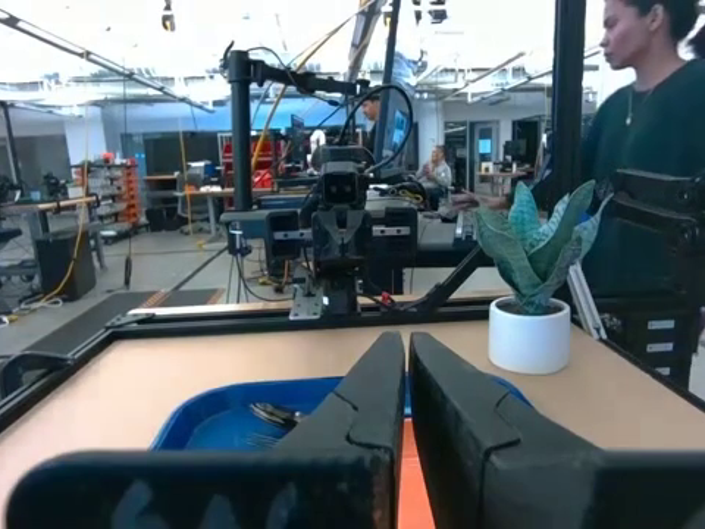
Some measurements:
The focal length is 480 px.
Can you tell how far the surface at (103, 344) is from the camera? Roughly 0.751 meters.
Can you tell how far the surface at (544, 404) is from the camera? Roughly 0.520 meters.
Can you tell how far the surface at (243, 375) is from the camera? Roughly 0.632 meters.
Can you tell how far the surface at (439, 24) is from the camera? Roughly 4.831 meters.
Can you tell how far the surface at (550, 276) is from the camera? Roughly 0.578 meters.
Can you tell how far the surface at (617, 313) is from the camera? Roughly 0.783 meters.
